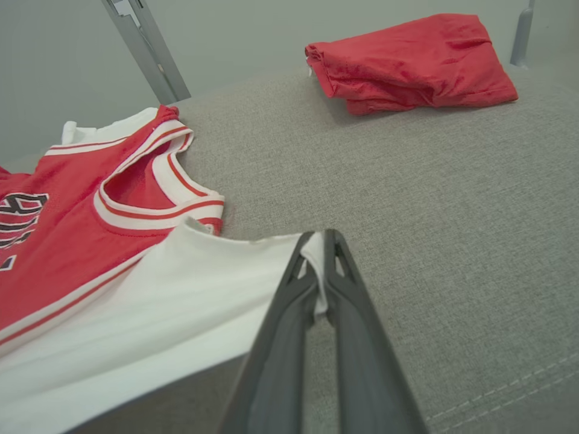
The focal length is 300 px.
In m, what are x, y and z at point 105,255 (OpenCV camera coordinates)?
(-0.120, 0.026, 0.201)

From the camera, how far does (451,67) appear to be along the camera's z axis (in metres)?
0.242

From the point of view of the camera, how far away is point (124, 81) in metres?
0.702

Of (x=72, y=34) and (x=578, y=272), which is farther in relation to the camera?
(x=72, y=34)

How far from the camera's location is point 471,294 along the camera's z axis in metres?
0.149

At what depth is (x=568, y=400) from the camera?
4.55 inches

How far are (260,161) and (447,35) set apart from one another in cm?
21.9

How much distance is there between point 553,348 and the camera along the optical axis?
0.127 metres

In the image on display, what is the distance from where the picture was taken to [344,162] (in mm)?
233

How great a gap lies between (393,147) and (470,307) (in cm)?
13.5

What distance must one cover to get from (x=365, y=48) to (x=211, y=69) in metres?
0.564

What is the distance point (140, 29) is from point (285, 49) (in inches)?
12.70

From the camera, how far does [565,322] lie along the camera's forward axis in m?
0.131

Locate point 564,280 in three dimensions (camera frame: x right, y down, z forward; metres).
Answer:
(0.144, 0.033, 0.143)

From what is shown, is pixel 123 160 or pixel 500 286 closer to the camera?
pixel 500 286

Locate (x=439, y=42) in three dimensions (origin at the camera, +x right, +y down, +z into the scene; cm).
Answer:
(14.4, -16.7, 27.0)

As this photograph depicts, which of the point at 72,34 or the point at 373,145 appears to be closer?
the point at 373,145

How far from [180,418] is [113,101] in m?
0.780

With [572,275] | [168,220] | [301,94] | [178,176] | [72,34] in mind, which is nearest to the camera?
[572,275]

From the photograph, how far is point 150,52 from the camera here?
0.682 metres

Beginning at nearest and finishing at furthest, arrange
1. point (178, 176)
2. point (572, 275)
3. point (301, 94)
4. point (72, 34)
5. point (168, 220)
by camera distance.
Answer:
point (572, 275), point (168, 220), point (178, 176), point (301, 94), point (72, 34)

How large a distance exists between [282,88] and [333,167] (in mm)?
187

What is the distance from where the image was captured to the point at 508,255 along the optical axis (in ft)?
0.514
